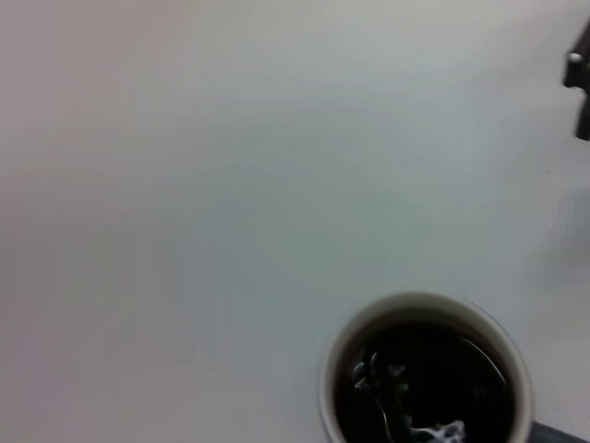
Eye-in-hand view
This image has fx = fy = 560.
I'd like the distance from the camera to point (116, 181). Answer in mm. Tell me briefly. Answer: 405 millimetres.
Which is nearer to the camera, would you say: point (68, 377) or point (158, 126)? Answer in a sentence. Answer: Point (68, 377) is nearer.
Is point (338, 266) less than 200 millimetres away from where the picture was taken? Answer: nope
